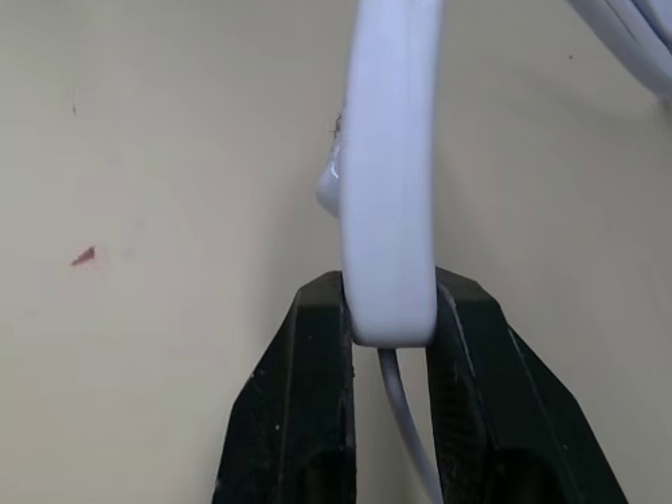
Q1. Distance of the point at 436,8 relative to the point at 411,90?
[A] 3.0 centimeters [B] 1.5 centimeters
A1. [B]

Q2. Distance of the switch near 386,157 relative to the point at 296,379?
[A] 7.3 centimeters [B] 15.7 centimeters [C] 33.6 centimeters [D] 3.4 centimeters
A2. [D]

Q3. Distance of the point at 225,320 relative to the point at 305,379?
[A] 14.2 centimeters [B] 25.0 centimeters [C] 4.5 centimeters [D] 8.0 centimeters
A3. [D]

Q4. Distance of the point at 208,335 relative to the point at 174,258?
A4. 2.5 centimeters.

